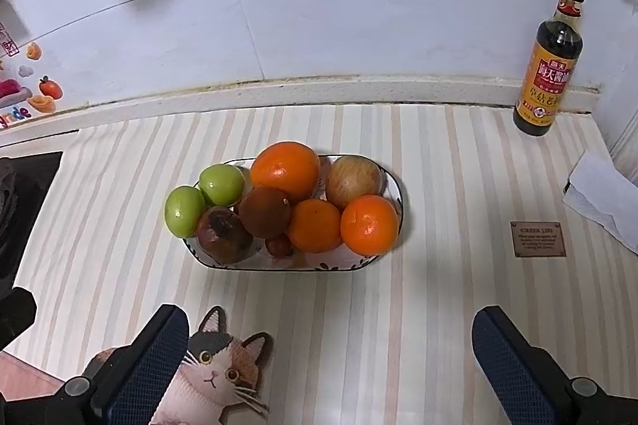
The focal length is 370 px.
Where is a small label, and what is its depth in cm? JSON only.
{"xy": [534, 238], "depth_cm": 41.3}
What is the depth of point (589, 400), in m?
0.061
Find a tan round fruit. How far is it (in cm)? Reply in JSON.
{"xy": [353, 176], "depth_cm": 40.7}
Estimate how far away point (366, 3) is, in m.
0.417
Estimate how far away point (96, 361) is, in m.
0.387
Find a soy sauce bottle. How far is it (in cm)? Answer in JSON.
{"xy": [557, 47], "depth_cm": 36.0}
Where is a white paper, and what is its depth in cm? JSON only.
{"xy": [600, 195], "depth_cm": 40.3}
